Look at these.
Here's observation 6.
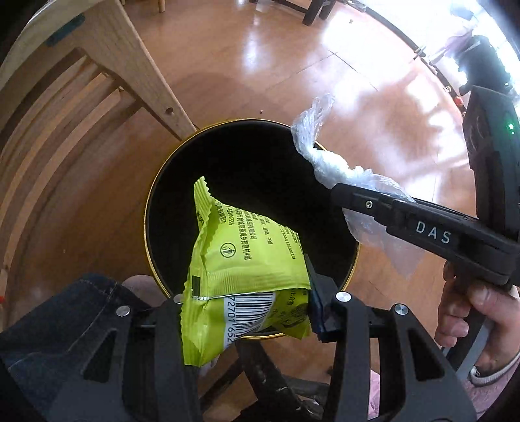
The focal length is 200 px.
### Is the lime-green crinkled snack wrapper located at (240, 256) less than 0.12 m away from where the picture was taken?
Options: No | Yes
Yes

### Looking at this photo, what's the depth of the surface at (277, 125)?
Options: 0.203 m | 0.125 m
0.203 m

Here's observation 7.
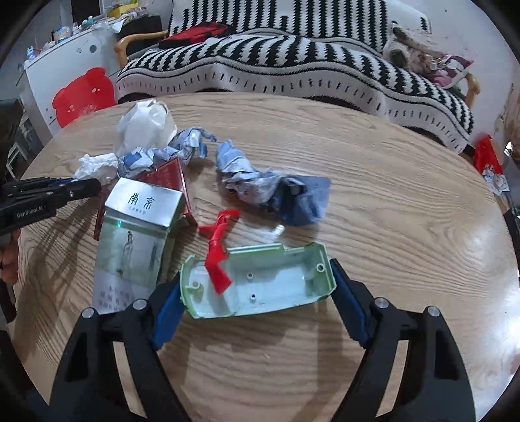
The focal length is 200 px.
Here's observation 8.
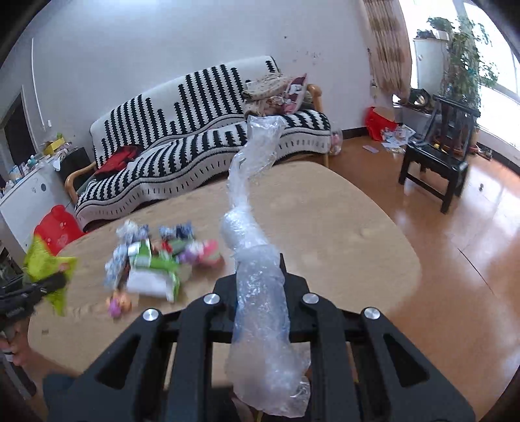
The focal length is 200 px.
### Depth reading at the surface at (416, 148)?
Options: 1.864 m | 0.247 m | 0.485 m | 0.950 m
0.950 m

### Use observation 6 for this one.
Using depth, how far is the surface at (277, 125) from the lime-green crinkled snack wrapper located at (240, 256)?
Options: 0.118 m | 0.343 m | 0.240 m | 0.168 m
0.168 m

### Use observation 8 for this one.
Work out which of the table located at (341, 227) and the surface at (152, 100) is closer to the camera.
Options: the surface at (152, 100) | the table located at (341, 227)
the table located at (341, 227)

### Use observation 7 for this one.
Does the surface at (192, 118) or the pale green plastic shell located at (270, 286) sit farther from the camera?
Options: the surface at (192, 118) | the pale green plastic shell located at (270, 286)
the surface at (192, 118)

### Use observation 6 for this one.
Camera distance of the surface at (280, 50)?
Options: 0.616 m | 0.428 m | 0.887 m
0.616 m

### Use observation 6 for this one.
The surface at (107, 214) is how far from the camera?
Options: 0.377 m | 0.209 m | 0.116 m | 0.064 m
0.377 m

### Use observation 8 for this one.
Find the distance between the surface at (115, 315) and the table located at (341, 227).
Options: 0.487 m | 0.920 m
0.487 m

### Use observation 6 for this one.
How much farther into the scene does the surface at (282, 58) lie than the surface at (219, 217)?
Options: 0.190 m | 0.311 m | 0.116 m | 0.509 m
0.509 m

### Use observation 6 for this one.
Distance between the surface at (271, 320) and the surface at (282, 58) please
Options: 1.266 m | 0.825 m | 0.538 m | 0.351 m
0.825 m

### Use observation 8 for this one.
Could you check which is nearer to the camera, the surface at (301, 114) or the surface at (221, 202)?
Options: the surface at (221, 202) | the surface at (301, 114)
the surface at (221, 202)

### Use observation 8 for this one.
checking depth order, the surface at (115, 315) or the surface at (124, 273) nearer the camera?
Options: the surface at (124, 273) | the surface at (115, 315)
the surface at (115, 315)

